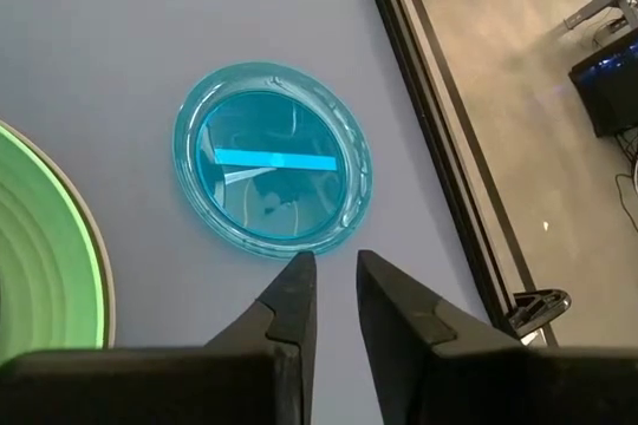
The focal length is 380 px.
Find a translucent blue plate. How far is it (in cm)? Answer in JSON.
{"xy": [272, 158], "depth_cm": 30.2}
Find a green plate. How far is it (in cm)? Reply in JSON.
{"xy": [52, 267], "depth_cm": 19.7}
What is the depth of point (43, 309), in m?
0.190
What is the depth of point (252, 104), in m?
0.308
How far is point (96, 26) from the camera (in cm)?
28.3
